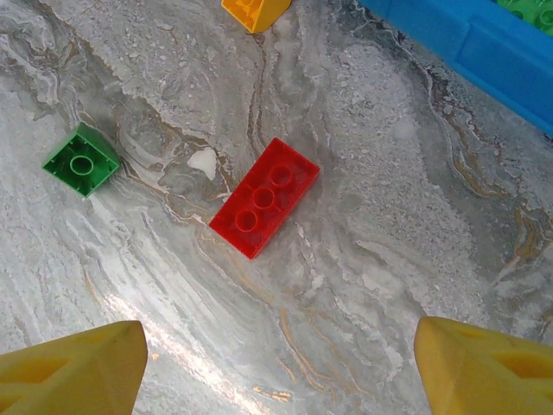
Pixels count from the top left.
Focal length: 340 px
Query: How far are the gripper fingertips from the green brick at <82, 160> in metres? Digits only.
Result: 0.189
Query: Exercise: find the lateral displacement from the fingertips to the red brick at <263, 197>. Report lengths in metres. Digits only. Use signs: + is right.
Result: -0.008
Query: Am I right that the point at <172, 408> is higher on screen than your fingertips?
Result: no
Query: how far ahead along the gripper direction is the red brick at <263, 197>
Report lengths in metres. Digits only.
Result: 0.107
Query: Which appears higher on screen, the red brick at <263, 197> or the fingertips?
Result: the red brick at <263, 197>
